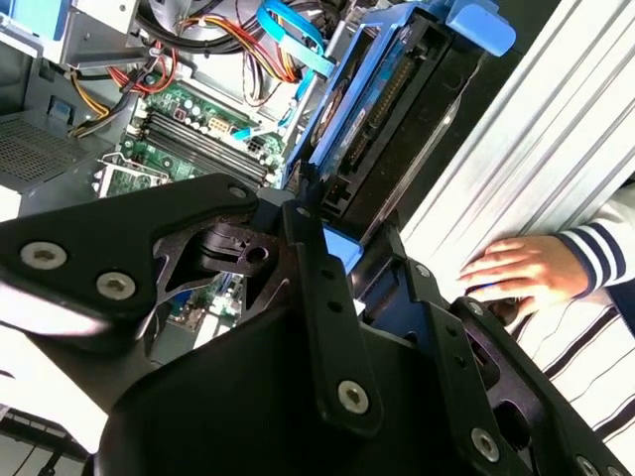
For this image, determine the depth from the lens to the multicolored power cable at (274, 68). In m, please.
0.329 m

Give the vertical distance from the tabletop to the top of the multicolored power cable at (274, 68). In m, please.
0.072 m

